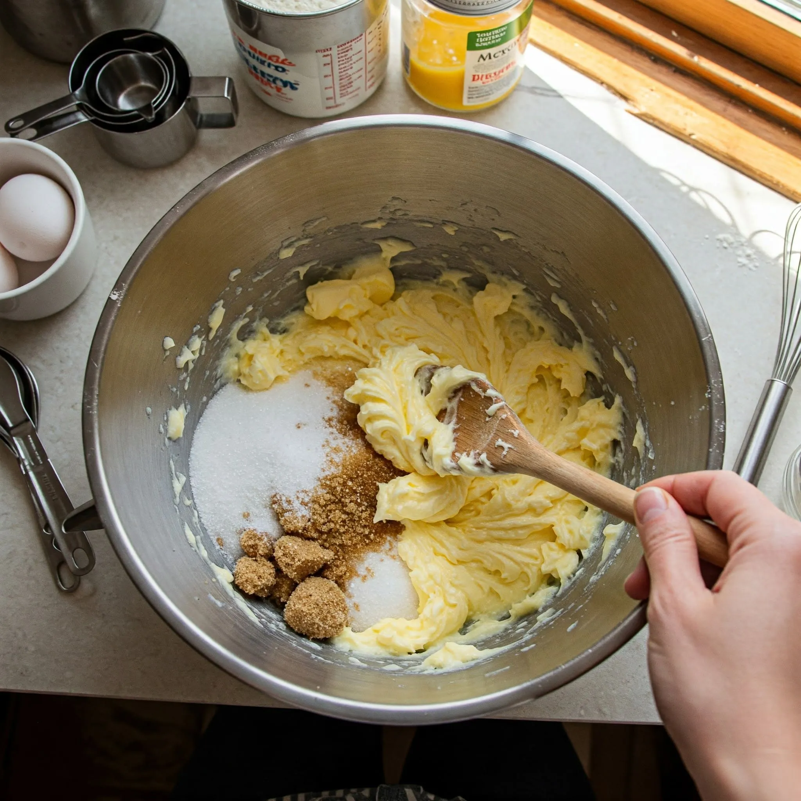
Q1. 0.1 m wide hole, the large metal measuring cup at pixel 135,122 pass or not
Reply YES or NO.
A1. YES.

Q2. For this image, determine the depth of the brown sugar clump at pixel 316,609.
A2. About 0.52 m.

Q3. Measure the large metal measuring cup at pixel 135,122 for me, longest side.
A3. About 0.12 m.

